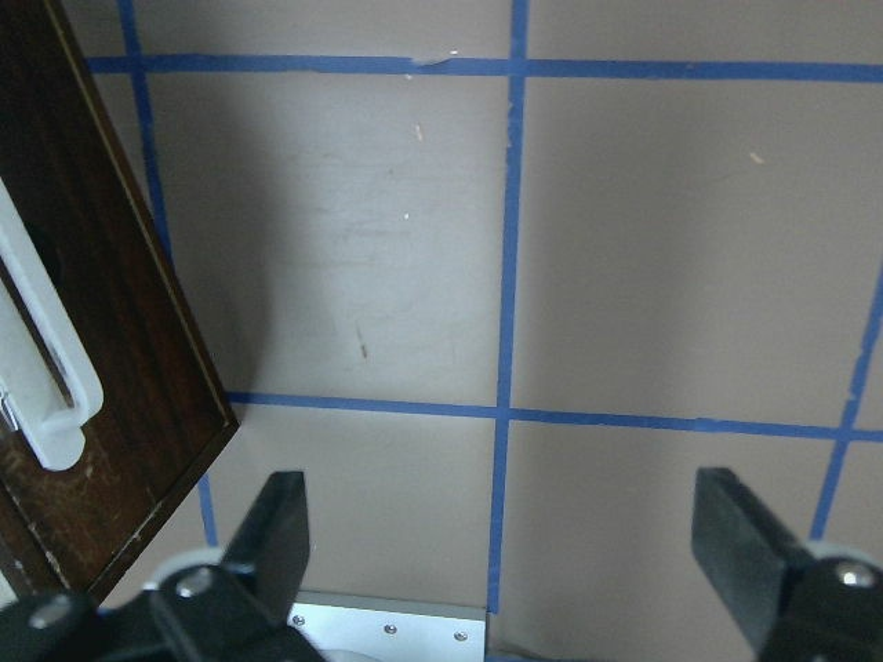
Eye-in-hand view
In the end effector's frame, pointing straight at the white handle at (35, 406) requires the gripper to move down.
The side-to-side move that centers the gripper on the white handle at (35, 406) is 21.4 cm to the left.
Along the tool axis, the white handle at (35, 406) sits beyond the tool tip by 14.1 cm.
